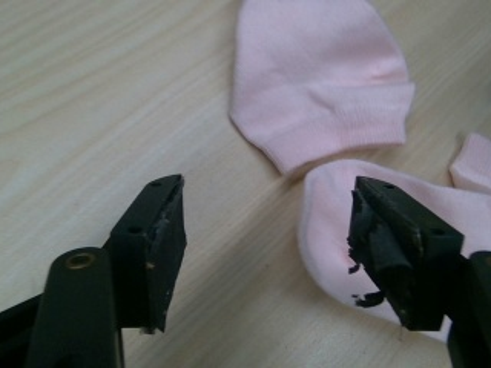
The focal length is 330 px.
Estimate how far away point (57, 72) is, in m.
0.159
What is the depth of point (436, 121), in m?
0.174
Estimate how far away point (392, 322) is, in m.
0.136
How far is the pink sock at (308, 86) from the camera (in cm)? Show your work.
True size ≈ 8.3 cm
Endpoints: (233, 86), (413, 86)
Size in the image = 413 − 233 = 180 px
Distance = focal length × true size / size in the image = 330 × 8.3 / 180 = 15.2 cm
